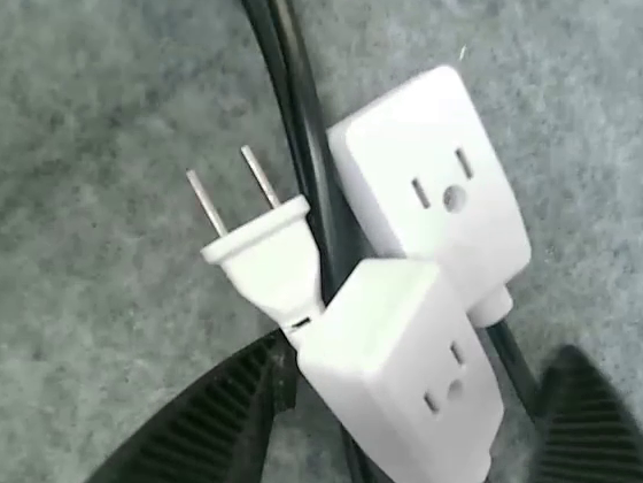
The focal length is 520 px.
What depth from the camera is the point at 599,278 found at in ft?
0.48

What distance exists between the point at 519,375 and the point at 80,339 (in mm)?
105

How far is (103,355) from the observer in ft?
0.36

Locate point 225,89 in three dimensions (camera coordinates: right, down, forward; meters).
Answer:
(-0.021, -0.034, 0.116)

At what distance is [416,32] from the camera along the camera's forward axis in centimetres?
12.7

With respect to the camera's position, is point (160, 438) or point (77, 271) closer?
point (160, 438)

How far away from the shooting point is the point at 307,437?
0.404 feet

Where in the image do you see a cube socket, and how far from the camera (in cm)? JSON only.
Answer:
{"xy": [397, 390], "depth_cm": 9.0}

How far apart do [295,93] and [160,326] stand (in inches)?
2.27

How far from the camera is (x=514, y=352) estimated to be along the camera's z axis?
0.431ft

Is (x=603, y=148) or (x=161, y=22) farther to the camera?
(x=603, y=148)

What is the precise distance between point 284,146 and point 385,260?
0.121 ft

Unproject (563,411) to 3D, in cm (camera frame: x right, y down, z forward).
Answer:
(4.4, 3.1, 9.4)

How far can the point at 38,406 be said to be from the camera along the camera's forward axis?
0.355 feet

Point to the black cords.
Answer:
(289, 97)

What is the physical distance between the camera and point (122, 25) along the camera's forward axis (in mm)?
109

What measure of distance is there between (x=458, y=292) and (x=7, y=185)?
3.71 inches

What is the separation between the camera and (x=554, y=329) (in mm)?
142

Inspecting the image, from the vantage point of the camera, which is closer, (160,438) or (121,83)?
(160,438)
